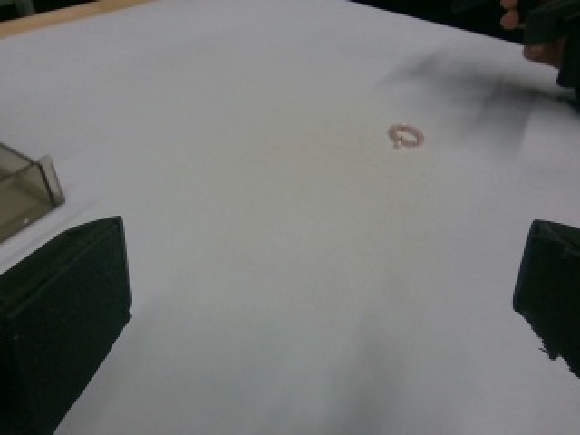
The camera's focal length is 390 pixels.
Question: So how far away from us is the point at (66, 272) in this picture, in mm? Just the number.
Answer: 67

Question: How far back from the lens is the point at (109, 180), in mm? Just the number.
Answer: 235

Question: Next, the distance between the point at (109, 180) and the point at (571, 104). I need it in mm. Just the number.
Answer: 433

